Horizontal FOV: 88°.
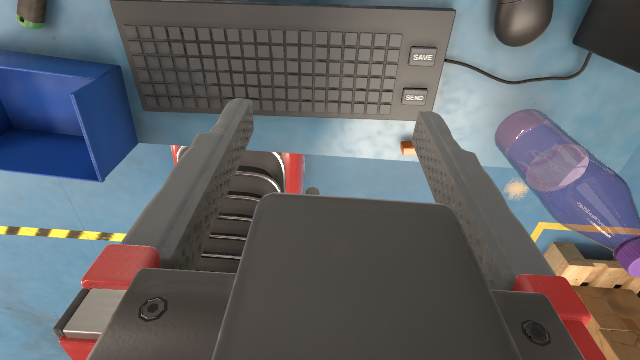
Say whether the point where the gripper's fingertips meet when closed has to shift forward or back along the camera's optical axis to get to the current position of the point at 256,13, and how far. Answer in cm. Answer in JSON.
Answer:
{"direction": "forward", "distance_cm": 24.7}

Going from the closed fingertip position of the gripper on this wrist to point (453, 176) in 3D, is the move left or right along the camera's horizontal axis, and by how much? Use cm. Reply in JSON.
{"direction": "right", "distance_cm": 4.0}

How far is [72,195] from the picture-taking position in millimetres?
1533

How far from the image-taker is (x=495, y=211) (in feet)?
0.330

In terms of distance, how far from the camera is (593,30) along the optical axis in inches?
15.61

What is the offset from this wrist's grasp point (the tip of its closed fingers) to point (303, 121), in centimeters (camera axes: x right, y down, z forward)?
(-3.3, -6.1, 34.9)

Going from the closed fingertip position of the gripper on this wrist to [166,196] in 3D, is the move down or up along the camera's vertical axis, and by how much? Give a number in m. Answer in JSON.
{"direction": "down", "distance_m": 0.035}

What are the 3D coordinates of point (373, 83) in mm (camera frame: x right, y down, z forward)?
(74, -134, 457)

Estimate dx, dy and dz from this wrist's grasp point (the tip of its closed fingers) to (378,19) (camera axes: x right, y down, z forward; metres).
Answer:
(0.066, -0.171, 0.246)

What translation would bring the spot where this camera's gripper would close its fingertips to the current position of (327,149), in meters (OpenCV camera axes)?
(0.005, -0.020, 0.378)

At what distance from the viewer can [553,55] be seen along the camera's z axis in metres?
0.446

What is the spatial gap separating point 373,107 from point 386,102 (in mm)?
19

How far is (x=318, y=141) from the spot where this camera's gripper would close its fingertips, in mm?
371

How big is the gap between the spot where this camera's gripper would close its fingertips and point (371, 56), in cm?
31.0

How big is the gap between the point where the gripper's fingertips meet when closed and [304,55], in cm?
30.5

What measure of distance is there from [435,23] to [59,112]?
569mm

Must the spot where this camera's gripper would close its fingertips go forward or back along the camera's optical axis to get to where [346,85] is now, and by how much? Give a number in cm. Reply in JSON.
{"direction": "forward", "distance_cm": 29.4}

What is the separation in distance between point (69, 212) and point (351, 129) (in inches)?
66.02

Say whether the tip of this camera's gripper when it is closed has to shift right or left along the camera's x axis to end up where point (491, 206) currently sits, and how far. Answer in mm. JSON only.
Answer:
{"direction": "right", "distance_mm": 46}

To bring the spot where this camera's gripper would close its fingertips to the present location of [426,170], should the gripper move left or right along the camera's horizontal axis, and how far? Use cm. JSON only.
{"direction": "right", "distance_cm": 3.9}
